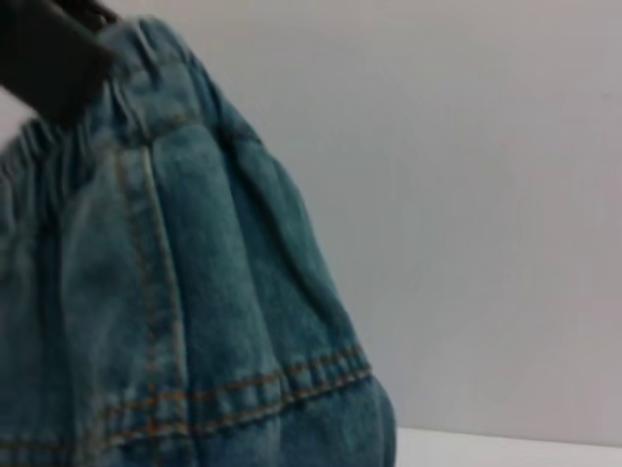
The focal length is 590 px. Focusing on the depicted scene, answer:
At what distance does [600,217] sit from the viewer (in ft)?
1.442

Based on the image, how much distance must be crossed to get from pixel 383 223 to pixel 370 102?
9.5 centimetres

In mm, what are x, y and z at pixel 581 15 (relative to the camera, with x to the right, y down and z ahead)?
(191, -159, 430)

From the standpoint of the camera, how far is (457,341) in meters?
0.466

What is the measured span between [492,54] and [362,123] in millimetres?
107

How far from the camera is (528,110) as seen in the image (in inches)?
17.37

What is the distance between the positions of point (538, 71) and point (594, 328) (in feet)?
0.644

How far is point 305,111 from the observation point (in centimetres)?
46.8

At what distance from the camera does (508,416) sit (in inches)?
18.30

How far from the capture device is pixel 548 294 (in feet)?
1.480

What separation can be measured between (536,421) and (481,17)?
31.1cm

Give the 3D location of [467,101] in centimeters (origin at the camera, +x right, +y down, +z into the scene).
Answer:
(11.4, -10.1, 44.8)

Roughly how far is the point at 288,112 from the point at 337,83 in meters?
0.045

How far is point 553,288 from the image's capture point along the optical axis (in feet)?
1.476

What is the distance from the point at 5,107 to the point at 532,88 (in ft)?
1.407

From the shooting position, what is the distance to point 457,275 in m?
0.461

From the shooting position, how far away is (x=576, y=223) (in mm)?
443

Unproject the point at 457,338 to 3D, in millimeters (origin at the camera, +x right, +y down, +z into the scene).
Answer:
(110, 81, 465)
